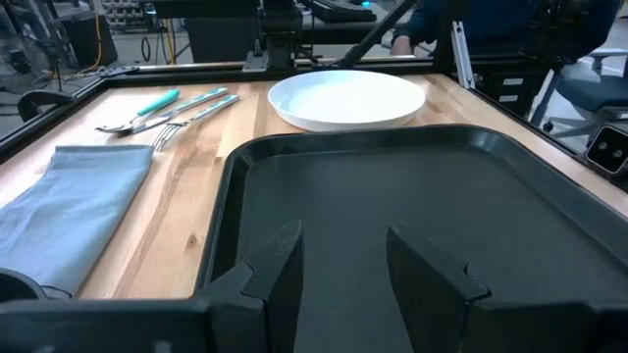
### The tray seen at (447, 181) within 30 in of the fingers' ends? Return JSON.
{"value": true}

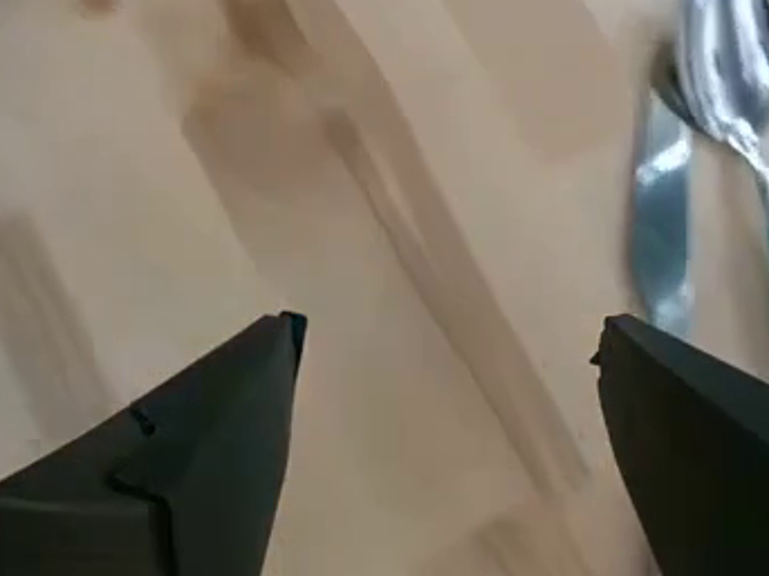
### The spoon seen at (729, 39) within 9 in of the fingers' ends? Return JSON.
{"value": true}

